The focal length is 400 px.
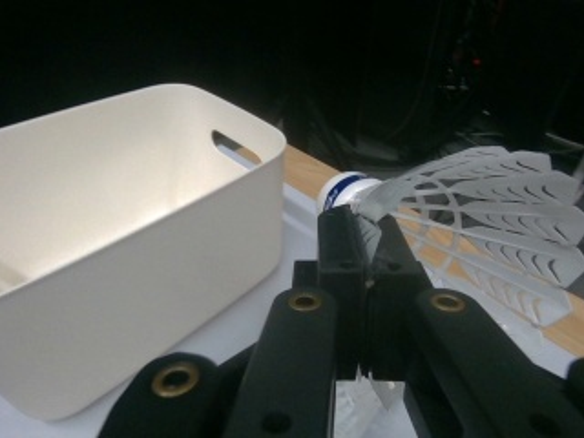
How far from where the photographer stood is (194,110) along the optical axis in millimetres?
414

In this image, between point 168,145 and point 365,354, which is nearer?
point 365,354

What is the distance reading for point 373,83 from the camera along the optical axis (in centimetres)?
143.6

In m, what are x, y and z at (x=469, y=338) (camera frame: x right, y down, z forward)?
(0.028, 0.019, 0.060)

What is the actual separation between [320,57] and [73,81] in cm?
81.1

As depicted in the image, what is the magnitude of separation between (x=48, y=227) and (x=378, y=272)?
405 mm

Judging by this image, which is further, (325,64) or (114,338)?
(325,64)

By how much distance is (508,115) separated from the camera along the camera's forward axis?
1747 millimetres

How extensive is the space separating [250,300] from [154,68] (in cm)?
111.3

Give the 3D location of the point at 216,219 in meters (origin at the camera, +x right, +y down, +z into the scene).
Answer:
(-0.054, 0.001, 0.292)

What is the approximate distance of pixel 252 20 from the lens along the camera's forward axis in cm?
139.5

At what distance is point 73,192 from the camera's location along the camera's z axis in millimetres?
396

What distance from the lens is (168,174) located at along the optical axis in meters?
0.460

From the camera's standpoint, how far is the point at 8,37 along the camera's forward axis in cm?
99.1

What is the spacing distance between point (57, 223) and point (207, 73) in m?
1.121

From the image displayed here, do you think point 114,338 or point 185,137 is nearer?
point 114,338

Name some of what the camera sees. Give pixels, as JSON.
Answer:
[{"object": "white shuttlecock", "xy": [475, 219]}]

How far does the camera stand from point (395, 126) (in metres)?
1.530
